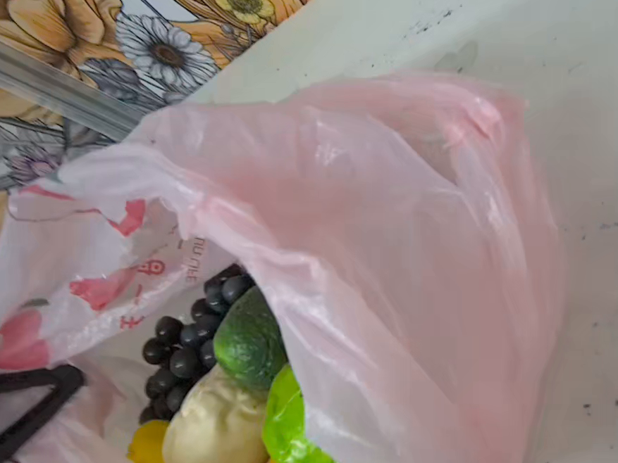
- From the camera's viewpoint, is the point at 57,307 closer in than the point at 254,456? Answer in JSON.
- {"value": false}
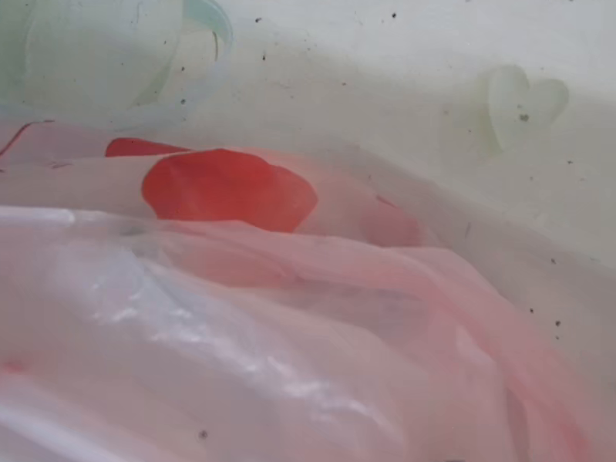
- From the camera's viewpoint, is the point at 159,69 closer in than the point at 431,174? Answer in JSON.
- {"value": false}
